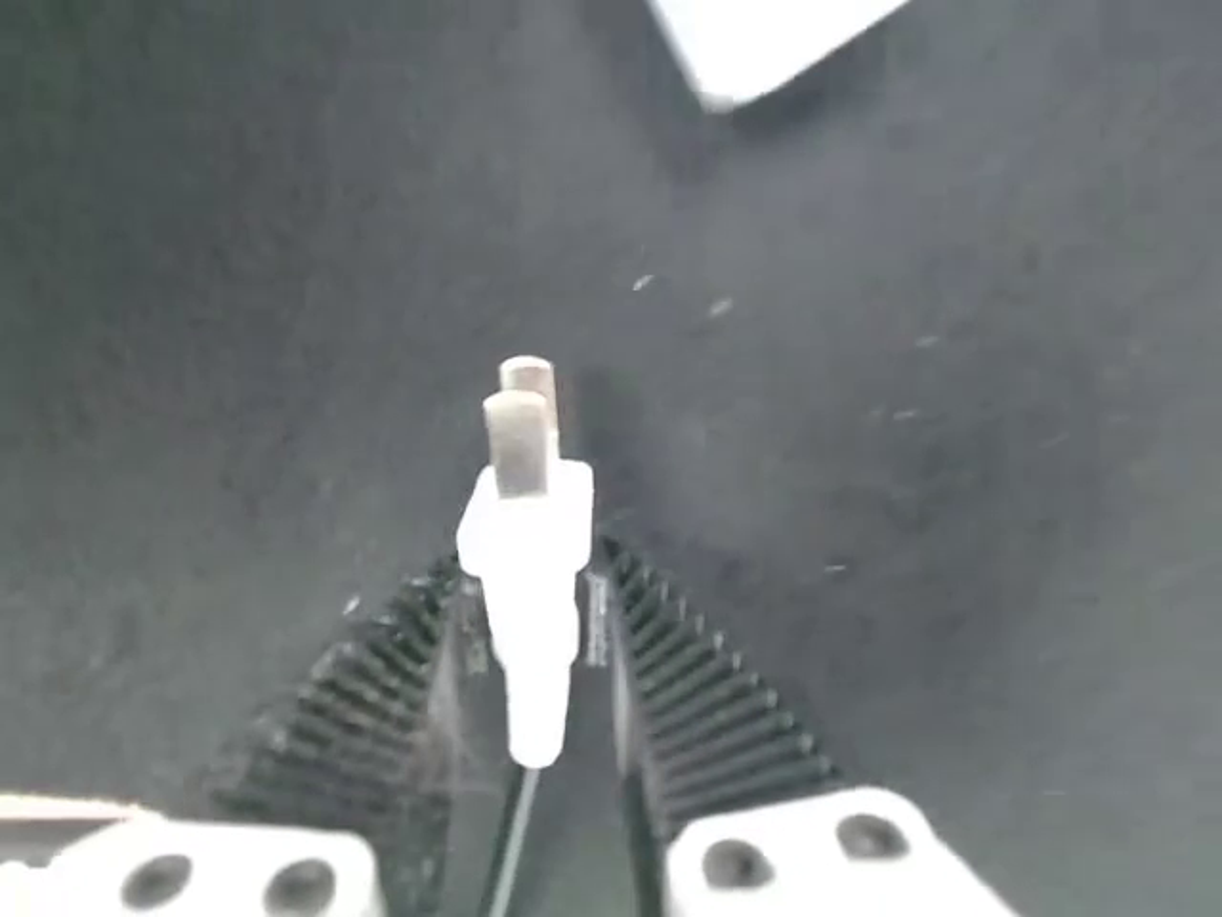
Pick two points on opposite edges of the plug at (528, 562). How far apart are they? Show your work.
True size ≈ 1.7 cm
Edges: (458, 553), (581, 570)
Apparent size = sqrt((581 - 458)^2 + (570 - 553)^2) = 124 px
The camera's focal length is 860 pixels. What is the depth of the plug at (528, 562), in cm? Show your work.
Depth = focal length * true size / apparent size = 860 * 1.7 / 124 = 11.8 cm
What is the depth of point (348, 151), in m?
0.11
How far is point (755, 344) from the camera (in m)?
0.13
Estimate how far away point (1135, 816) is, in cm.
16.3
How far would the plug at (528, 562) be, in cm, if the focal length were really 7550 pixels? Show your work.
Depth = focal length * true size / apparent size = 7550 * 1.7 / 124 = 103.5 cm
